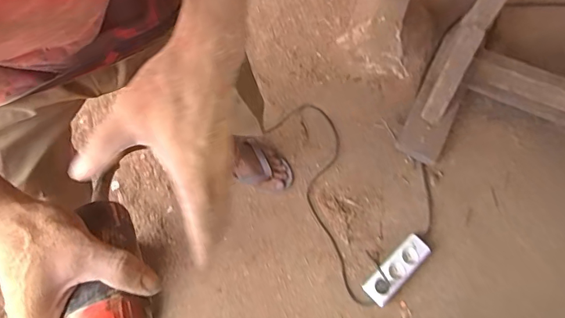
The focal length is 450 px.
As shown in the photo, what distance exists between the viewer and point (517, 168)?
4.165 feet

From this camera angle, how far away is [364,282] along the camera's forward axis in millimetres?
1106

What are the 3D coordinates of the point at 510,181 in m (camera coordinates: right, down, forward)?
(0.616, 0.062, 1.259)

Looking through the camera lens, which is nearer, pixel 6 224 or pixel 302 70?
pixel 6 224

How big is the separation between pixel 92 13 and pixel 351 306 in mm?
952

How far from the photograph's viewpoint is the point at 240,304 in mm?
1092

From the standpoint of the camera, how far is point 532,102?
1.292 metres

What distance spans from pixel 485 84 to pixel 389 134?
31.5 cm

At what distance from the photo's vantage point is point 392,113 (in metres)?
1.305

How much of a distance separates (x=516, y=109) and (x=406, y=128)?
0.324 m

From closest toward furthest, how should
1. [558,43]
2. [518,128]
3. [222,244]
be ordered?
[222,244], [518,128], [558,43]

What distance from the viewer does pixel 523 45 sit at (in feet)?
5.850

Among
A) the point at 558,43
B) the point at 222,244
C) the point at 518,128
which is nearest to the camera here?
the point at 222,244

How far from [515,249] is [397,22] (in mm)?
678

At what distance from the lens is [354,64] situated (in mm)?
1340

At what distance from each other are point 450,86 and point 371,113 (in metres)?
0.216

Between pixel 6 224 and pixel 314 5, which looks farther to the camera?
pixel 314 5

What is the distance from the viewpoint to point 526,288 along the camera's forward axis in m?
1.167

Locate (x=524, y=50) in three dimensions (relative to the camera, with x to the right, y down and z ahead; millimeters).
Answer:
(919, -414, 1786)

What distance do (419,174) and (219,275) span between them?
0.594 metres

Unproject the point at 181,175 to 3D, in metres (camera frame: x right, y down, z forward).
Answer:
(-0.075, 0.013, 0.329)

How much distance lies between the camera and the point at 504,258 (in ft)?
3.883
